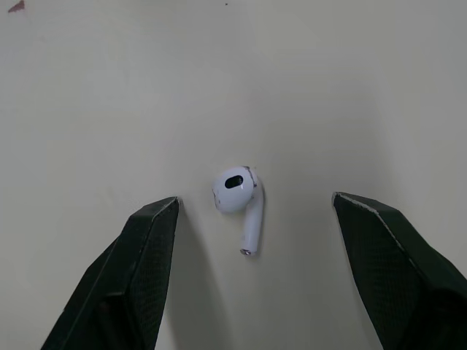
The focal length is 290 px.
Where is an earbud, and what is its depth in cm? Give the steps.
Position in the image: (237, 189)
Endpoints: (233, 168), (251, 255)
Size in the image = sqrt((251 - 233)**2 + (255 - 168)**2) = 89 px
Physical size ~ 3.1 cm
Depth = focal length * physical size / size in the image = 290 * 3.1 / 89 = 10.1 cm
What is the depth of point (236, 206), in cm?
9.5
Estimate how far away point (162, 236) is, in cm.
8.5
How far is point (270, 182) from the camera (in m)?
0.102
